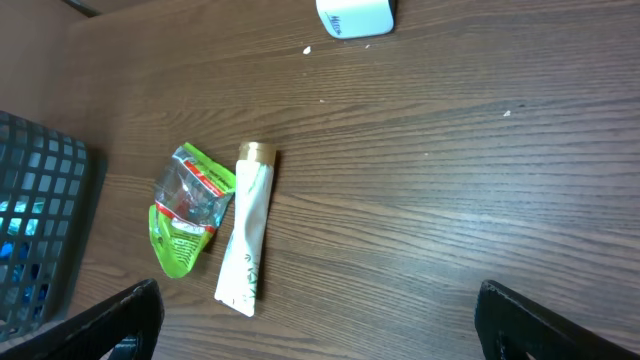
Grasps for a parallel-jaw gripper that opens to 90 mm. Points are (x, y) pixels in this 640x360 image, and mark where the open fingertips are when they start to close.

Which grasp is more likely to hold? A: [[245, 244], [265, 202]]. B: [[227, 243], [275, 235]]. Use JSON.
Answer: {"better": "B", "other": "too_narrow"}

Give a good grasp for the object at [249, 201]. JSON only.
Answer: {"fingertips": [[226, 241], [279, 258]]}

